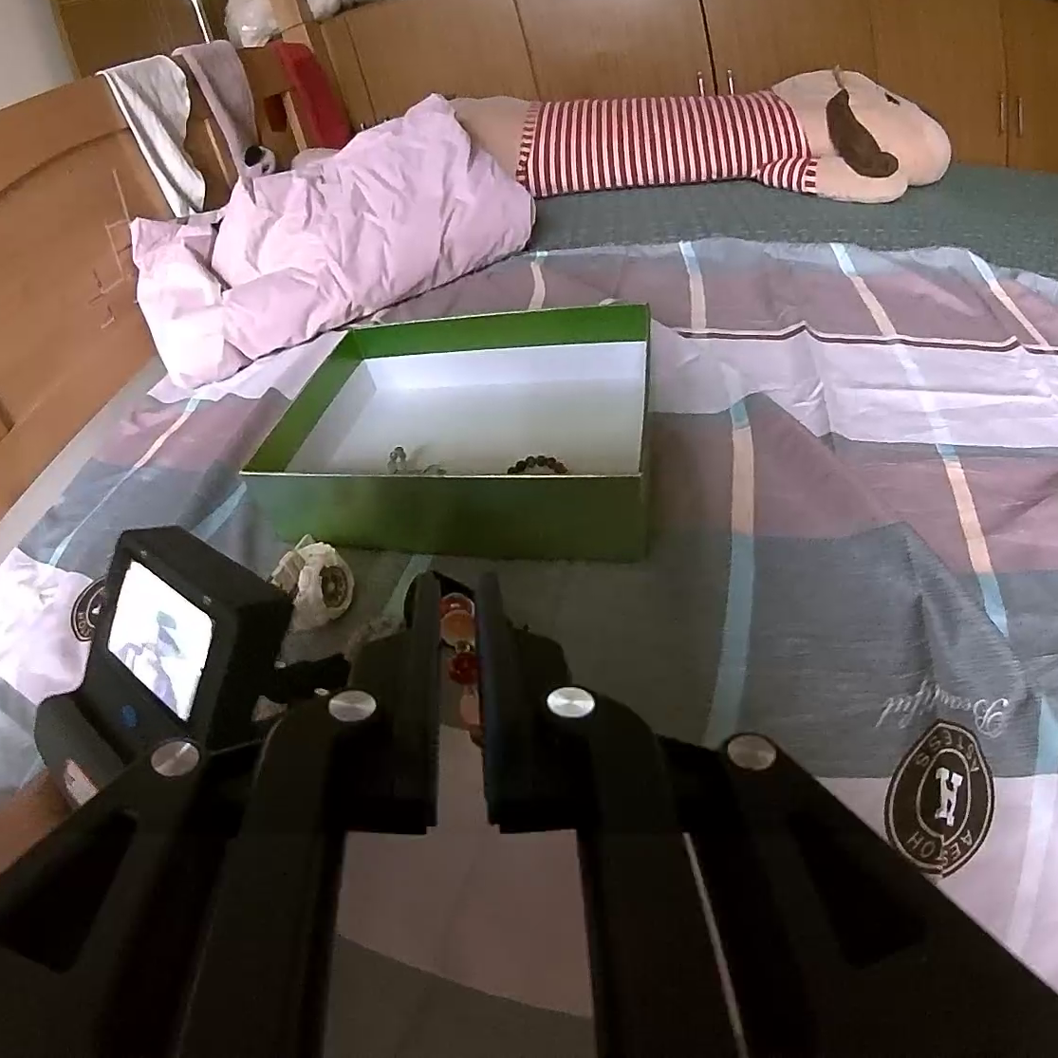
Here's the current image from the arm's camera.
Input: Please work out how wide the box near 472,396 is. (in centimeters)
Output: 28.7
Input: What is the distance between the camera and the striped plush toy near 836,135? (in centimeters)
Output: 70.3
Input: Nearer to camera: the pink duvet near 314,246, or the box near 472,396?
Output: box
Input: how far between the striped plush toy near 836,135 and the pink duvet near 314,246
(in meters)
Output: 0.828
